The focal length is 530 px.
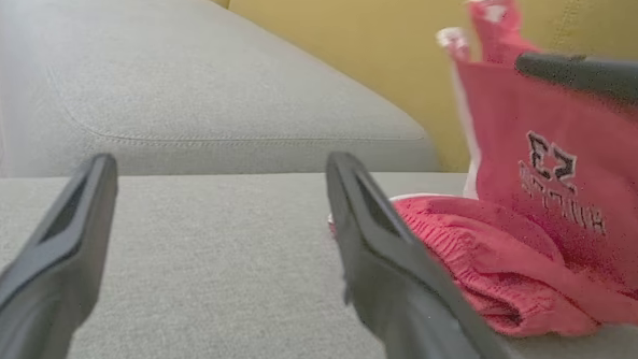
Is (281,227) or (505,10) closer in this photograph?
(505,10)

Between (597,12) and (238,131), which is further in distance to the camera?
(597,12)

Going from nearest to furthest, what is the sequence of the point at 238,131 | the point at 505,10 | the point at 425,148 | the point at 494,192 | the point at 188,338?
the point at 188,338 → the point at 505,10 → the point at 494,192 → the point at 238,131 → the point at 425,148

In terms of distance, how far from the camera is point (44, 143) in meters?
0.56

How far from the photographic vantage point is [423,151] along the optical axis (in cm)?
80.4

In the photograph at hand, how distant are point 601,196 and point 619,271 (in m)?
0.04

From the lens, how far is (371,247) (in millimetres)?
84

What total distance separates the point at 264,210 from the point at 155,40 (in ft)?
1.67

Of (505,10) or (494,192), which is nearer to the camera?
(505,10)

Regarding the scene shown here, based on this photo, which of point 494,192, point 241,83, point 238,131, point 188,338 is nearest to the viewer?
point 188,338

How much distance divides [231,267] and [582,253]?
193 mm

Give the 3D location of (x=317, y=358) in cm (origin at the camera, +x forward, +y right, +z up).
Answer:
(25.7, -0.2, -8.3)

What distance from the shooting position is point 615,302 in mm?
312

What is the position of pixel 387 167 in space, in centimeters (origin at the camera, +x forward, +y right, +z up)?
(74.5, 9.0, 1.8)

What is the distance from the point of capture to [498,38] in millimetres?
298

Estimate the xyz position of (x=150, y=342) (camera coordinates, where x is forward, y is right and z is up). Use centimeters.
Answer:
(23.3, -7.5, -7.3)

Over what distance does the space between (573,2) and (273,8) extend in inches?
31.51

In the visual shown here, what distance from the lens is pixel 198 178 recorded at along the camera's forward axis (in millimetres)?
420

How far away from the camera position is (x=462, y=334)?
0.235 feet

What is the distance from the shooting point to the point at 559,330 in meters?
0.31

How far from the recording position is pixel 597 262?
12.57 inches

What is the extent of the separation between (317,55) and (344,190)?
1.11 meters

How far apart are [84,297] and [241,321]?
7.61 inches
